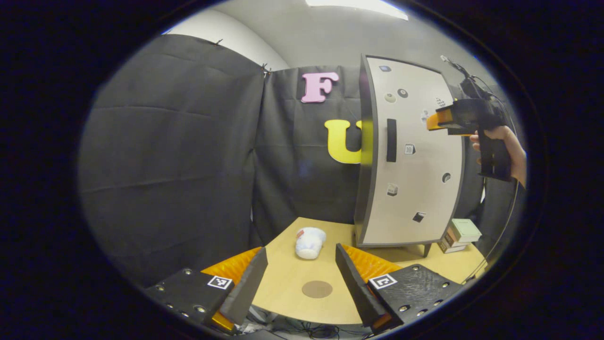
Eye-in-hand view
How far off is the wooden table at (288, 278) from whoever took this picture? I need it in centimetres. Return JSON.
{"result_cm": 42.6}
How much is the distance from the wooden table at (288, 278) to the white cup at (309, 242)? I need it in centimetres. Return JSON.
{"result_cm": 20.2}
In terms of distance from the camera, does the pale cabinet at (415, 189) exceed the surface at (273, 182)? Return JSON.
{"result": false}
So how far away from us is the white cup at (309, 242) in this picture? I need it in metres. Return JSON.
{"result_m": 0.571}
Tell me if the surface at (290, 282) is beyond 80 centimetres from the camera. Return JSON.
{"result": false}
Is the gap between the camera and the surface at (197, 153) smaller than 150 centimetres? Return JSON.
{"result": true}
